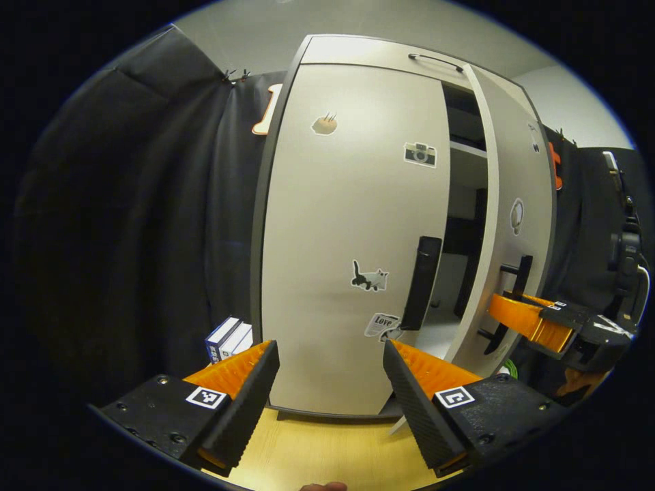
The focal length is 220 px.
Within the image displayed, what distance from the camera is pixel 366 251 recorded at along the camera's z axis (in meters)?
0.270

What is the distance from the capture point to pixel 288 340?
0.296 m

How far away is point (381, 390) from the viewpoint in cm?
31.7

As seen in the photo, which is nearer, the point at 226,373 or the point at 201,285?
the point at 226,373

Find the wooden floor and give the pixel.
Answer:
[318, 449]

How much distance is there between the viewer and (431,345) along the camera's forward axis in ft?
1.284

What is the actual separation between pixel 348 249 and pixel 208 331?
2.444 feet

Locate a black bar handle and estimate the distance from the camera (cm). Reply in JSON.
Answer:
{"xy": [420, 282], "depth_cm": 23.7}

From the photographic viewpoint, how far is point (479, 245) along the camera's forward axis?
49.1 centimetres

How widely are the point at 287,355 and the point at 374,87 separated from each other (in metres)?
0.490

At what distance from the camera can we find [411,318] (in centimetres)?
24.7

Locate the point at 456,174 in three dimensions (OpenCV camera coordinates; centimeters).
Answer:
(29.3, -18.4, 41.0)

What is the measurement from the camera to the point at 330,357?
0.301 m

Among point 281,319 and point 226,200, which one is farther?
point 226,200

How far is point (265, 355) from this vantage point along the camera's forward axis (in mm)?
116

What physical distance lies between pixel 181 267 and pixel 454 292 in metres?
0.865

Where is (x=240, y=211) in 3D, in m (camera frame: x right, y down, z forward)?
(-0.293, -0.130, 0.687)

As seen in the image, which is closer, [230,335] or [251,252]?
[251,252]

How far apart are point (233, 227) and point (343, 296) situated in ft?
1.826
